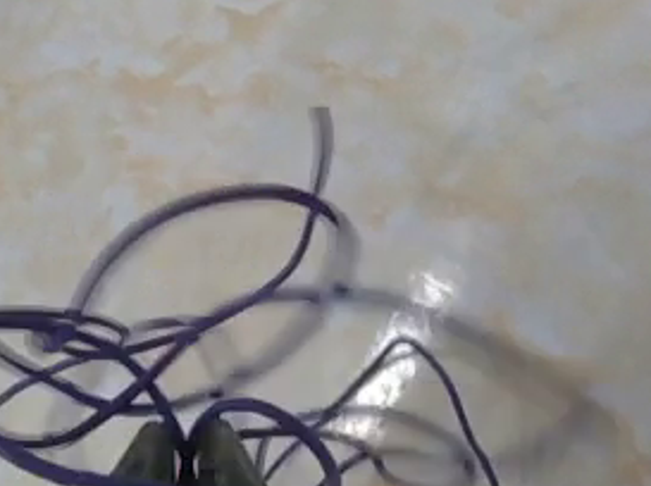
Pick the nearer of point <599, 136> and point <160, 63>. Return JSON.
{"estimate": "point <599, 136>"}
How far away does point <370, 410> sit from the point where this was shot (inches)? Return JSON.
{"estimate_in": 9.6}
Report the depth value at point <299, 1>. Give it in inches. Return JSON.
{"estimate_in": 11.5}
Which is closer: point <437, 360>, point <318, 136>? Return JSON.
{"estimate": "point <437, 360>"}
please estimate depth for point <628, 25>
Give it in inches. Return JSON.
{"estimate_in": 9.2}
